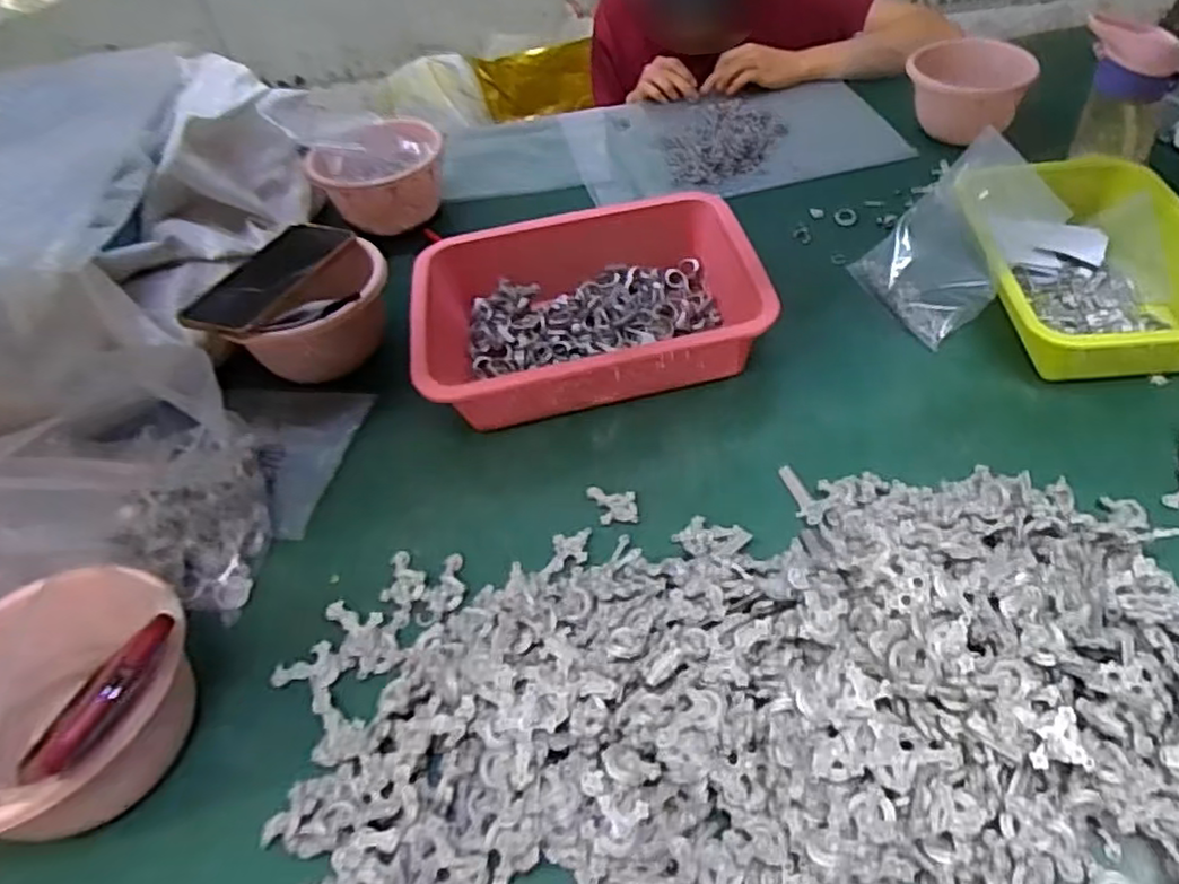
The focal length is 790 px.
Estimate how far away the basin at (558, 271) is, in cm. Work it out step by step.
Opposite edges: (408, 373), (780, 298)
Actual size ≈ 35.2 cm
Size in pixels = √((780 - 408)² + (373 - 298)²) = 379 px
Depth = focal length × actual size / size in pixels = 790 × 35.2 / 379 = 73.4 cm
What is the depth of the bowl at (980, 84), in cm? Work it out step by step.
Opposite edges: (906, 73), (1040, 73)
Actual size ≈ 16.3 cm
Size in pixels = 1040 - 906 = 134 px
Depth = focal length × actual size / size in pixels = 790 × 16.3 / 134 = 96.1 cm
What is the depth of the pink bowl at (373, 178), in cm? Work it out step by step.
Opposite edges: (305, 168), (441, 168)
Actual size ≈ 15.5 cm
Size in pixels = 441 - 305 = 136 px
Depth = focal length × actual size / size in pixels = 790 × 15.5 / 136 = 90.0 cm
